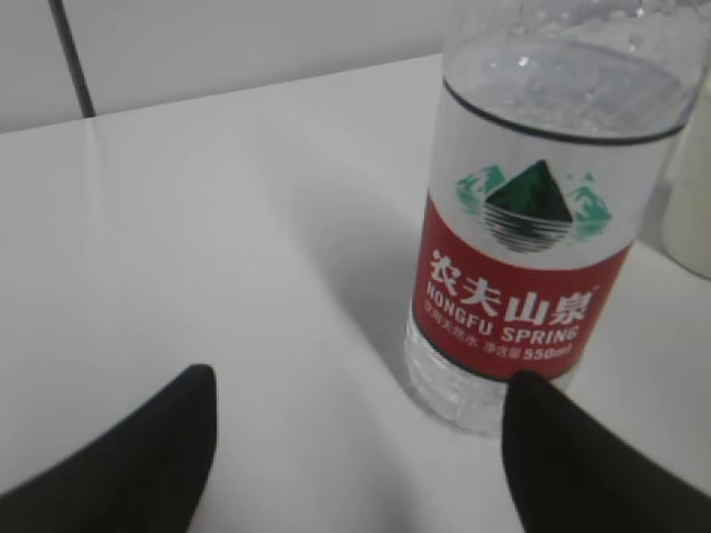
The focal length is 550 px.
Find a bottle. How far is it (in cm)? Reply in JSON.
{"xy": [569, 94], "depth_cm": 12.0}
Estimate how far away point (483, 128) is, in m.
0.13
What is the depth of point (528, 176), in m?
0.13
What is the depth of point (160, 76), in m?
0.39
